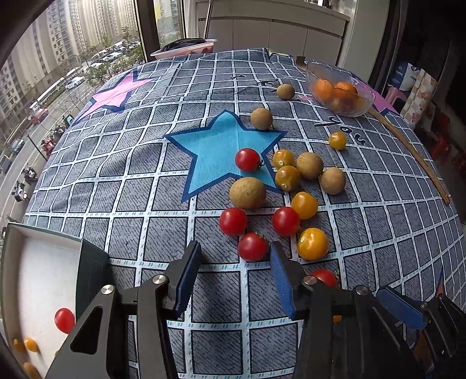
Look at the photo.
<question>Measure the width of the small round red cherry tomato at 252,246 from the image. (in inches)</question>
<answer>I'd say 0.8 inches.</answer>
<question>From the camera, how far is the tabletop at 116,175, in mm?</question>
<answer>The depth is 159 millimetres.</answer>
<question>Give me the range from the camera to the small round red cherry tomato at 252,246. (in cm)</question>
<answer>Estimated at 11.2 centimetres.</answer>
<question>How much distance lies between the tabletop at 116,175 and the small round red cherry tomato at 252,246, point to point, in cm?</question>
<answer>Roughly 15.4 centimetres in a straight line.</answer>
